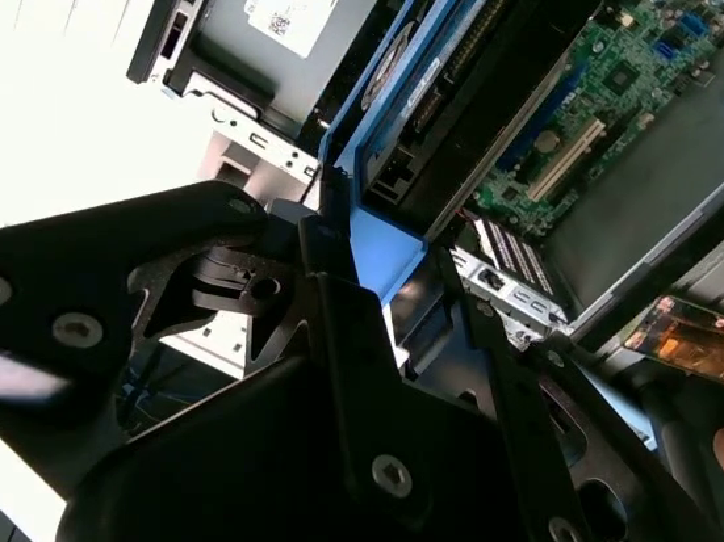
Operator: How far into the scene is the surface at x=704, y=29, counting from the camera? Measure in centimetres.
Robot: 40.5 centimetres.
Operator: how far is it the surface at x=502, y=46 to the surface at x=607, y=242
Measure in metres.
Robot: 0.321 metres.
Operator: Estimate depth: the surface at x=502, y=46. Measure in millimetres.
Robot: 124 millimetres.
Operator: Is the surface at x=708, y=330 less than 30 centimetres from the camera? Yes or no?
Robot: No.
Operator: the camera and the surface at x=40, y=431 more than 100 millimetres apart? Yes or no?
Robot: No.
